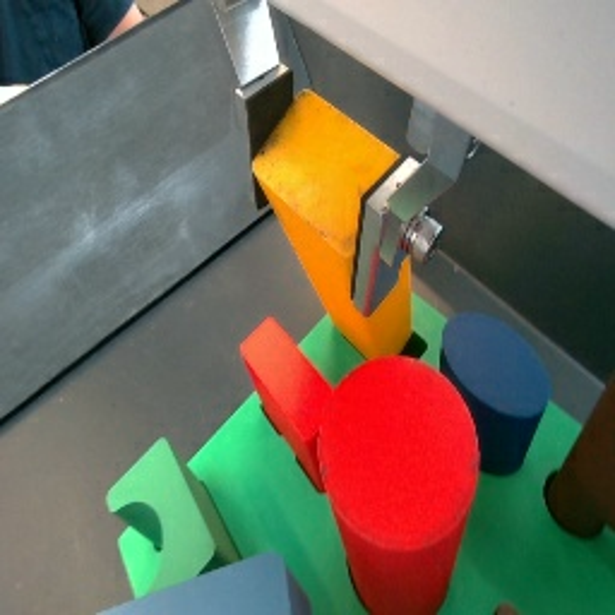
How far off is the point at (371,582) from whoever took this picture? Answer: That's 13.8 centimetres.
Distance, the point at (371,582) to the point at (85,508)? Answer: It's about 26.4 centimetres.
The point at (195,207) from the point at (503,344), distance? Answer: I get 33.2 centimetres.
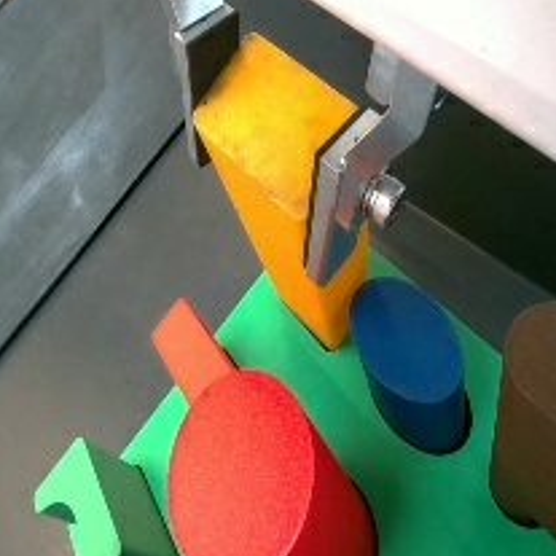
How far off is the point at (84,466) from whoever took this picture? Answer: That's 20.9 centimetres.
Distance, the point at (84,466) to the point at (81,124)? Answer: It's about 33.2 centimetres.
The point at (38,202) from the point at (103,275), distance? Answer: I get 10.0 centimetres.
